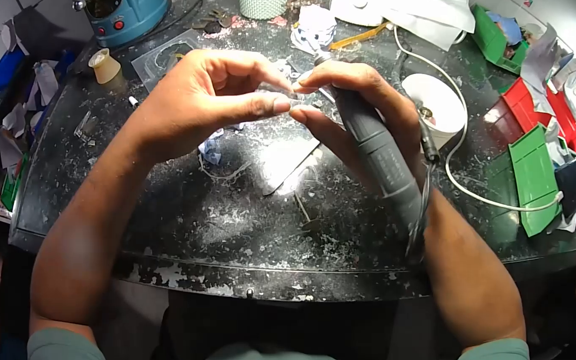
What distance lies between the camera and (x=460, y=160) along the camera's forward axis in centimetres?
31.6

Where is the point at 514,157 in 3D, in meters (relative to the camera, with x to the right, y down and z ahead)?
(0.392, -0.050, 0.320)

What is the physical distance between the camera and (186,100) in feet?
0.529

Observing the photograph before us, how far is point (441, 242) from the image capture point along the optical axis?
0.668 feet

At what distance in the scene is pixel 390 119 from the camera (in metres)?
0.168

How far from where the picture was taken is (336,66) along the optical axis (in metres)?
0.156

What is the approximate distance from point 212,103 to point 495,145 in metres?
0.434

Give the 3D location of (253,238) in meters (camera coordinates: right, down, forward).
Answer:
(-0.036, 0.061, 0.265)

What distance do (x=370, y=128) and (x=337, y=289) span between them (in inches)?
6.73

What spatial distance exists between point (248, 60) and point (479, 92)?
457 mm

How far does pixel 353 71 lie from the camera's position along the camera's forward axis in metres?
0.153

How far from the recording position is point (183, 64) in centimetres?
16.5

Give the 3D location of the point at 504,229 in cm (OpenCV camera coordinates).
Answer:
(32.2, 6.6, 27.9)

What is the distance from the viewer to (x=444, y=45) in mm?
396

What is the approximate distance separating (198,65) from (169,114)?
41mm

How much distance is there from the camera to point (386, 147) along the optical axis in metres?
0.163

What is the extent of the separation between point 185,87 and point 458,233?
260mm
